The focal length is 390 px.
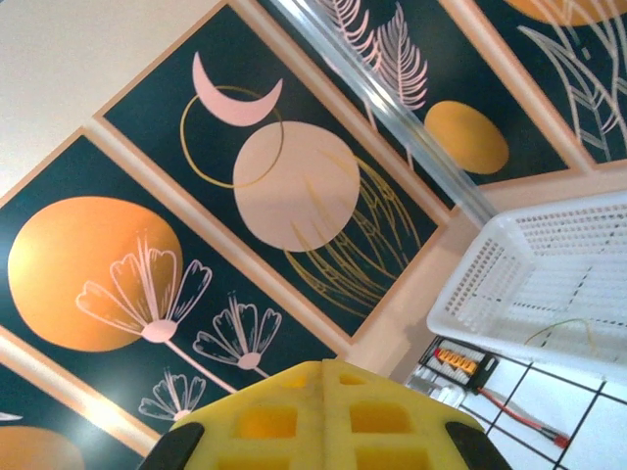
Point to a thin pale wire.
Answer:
[566,321]

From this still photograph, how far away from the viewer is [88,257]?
0.636m

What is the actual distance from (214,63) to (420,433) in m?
0.753

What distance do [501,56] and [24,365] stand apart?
2.843 ft

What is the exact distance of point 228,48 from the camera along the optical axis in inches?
27.78

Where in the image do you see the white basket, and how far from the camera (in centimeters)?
(509, 284), 68.5 centimeters

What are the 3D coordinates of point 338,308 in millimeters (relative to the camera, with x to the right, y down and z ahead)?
(51, 140, 777)

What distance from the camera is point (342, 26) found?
71.7 cm

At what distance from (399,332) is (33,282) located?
672mm

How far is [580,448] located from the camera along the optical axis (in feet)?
1.438

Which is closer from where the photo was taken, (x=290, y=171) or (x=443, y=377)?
(x=443, y=377)

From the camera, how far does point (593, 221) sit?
567 mm

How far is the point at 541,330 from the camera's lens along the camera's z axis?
58.2cm

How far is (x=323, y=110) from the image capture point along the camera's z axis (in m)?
0.763

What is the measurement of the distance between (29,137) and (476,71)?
27.93 inches

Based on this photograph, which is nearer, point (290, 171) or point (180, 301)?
point (180, 301)

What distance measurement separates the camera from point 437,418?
6.4cm

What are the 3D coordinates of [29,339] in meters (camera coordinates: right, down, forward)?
(-0.453, 0.160, 0.612)

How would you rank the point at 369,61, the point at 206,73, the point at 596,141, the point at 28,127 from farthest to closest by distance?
1. the point at 369,61
2. the point at 206,73
3. the point at 28,127
4. the point at 596,141
